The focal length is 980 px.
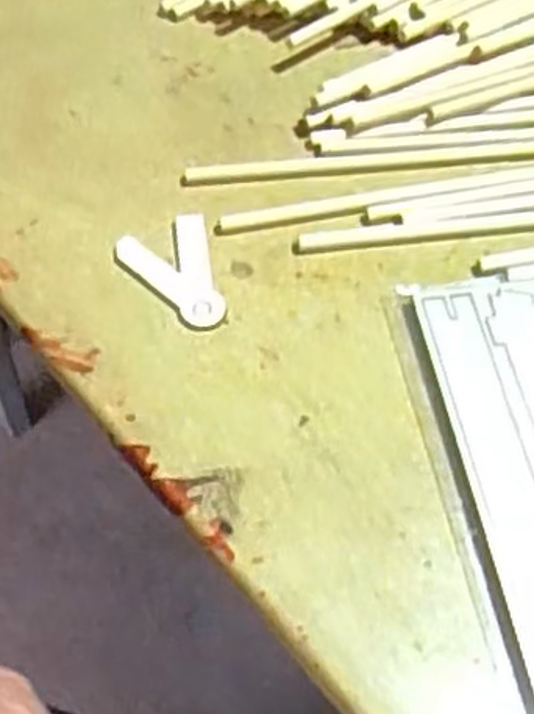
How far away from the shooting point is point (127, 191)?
1.098ft

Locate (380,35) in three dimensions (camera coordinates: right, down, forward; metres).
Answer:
(0.042, -0.123, 0.383)

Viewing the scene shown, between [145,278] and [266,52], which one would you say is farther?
[266,52]

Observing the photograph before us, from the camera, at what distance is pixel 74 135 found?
350 mm

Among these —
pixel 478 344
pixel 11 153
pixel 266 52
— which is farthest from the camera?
pixel 266 52

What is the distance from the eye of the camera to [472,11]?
375 millimetres

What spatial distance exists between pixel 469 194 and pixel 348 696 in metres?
0.173

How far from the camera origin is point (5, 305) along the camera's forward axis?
1.002 ft

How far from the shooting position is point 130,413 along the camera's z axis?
0.282 metres

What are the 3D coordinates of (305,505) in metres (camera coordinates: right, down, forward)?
(0.010, 0.041, 0.270)

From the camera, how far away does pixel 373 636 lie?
25.0 cm

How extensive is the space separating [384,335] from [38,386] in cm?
76.5

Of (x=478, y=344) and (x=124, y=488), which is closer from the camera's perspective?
(x=478, y=344)

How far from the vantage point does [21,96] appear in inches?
14.25

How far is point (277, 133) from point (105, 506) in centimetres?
72.3

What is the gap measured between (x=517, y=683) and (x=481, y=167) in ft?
0.574

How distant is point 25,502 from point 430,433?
2.609 feet

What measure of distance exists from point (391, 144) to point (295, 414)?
0.372ft

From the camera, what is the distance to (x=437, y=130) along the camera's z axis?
35.1 centimetres

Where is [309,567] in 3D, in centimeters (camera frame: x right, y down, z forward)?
(1.1, 5.5, 25.8)

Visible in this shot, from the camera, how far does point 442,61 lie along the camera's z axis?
1.198ft

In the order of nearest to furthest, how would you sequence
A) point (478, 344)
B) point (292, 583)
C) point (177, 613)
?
point (292, 583) < point (478, 344) < point (177, 613)

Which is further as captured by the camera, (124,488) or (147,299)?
(124,488)
